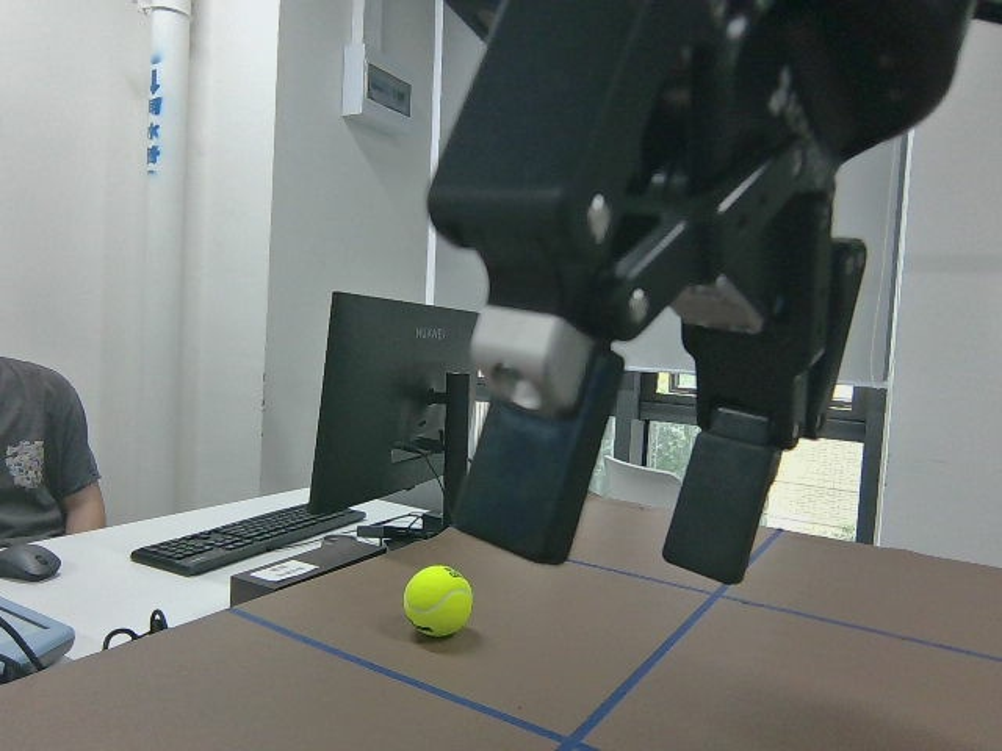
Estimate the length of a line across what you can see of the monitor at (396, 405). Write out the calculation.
Actual span ≈ 31.7 cm
Endpoints: (386, 495), (409, 302)
Apparent span = √((409 − 386)² + (495 − 302)²) = 194 px
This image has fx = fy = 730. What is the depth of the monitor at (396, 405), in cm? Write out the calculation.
Depth = focal length × actual span / apparent span = 730 × 31.7 / 194 = 119.3 cm
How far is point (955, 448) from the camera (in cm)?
208.8
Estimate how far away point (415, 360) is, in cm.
122.3
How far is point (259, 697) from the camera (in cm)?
58.4
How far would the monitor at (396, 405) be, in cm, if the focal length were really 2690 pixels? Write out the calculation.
Depth = focal length × actual span / apparent span = 2690 × 31.7 / 194 = 439.6 cm
